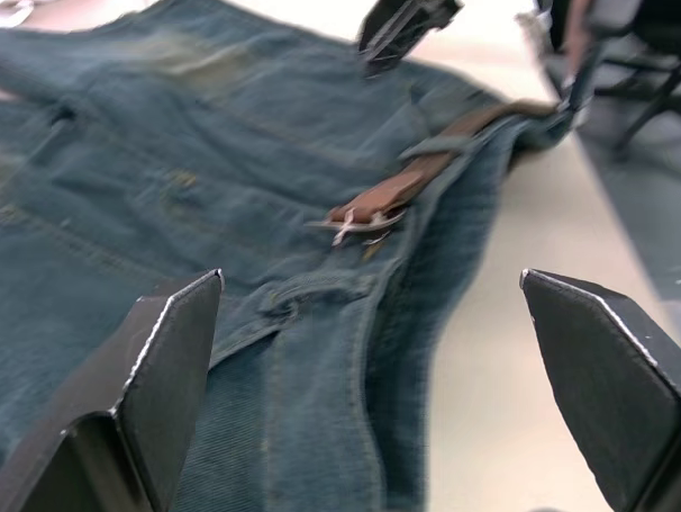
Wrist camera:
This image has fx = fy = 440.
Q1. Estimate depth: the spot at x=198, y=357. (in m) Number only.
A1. 0.085

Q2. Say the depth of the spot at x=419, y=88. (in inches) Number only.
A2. 14.7

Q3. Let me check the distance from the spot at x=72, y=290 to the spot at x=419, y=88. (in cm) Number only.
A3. 29.8

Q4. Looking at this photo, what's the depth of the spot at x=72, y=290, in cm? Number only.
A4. 21.8

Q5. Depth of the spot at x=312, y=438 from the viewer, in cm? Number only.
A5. 15.4

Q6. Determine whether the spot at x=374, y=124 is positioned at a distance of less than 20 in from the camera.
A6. yes

